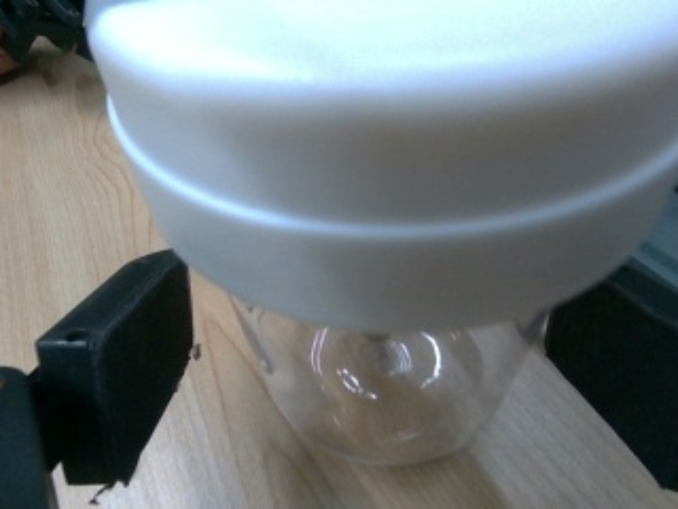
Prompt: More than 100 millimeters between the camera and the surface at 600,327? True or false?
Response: false

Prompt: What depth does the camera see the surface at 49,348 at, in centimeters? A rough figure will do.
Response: Close to 6 centimeters.

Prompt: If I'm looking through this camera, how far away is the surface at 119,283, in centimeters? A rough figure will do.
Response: Depth: 8 centimeters.

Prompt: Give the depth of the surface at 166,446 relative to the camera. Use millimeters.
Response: About 133 millimeters from the camera.

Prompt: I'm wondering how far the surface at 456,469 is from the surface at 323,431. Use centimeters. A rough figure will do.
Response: Roughly 4 centimeters.

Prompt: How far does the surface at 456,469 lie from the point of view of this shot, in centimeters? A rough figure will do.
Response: About 12 centimeters.

